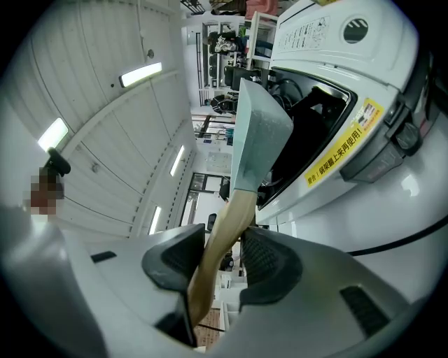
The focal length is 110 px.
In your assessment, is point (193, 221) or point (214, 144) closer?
point (193, 221)

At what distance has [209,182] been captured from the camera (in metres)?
4.684

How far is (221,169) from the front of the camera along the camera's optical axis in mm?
4700

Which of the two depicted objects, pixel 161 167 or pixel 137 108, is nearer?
pixel 137 108

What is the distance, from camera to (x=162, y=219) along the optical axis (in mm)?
3161

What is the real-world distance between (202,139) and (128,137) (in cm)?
391.5

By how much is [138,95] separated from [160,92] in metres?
0.800

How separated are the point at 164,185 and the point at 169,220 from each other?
146.3 centimetres

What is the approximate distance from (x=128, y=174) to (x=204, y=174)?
10.613 ft

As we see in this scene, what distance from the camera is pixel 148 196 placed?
2227 mm

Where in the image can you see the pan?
(259, 133)

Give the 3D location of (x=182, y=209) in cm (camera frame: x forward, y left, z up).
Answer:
(405.9, 165.8, -138.6)

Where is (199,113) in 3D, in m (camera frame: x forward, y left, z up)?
(6.062, 1.552, 3.996)

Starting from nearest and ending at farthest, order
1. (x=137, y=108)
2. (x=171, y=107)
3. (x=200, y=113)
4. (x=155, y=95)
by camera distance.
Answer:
(x=137, y=108)
(x=155, y=95)
(x=171, y=107)
(x=200, y=113)

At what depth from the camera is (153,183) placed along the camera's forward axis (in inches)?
94.92

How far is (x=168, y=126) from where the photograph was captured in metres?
2.918

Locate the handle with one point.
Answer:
[225,230]

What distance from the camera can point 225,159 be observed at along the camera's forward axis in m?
4.833

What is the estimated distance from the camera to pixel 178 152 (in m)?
3.292
